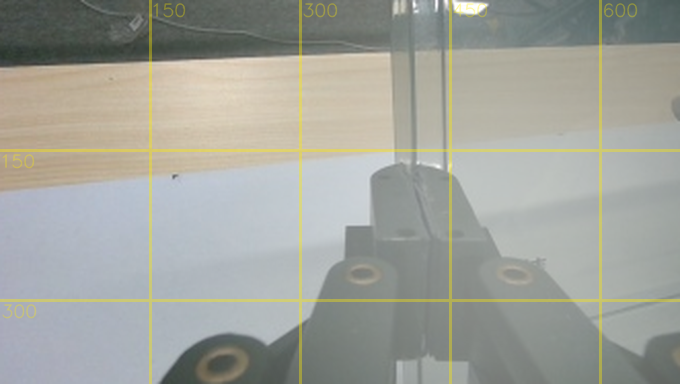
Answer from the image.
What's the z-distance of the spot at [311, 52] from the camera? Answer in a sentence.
The distance from the camera to the spot at [311, 52] comes out to 127.7 cm.
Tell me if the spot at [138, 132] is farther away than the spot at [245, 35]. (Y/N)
N
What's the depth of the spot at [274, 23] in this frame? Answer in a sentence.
The camera sees the spot at [274, 23] at a depth of 132.4 cm.
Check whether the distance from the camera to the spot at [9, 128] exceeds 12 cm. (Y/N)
Y
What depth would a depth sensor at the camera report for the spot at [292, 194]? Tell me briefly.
The spot at [292, 194] is at a depth of 20.1 cm.
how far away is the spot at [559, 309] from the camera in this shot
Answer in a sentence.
The distance between the lens and the spot at [559, 309] is 6.1 cm.
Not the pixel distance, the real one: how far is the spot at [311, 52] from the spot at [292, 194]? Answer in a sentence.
The distance from the spot at [311, 52] to the spot at [292, 194] is 115.1 cm.
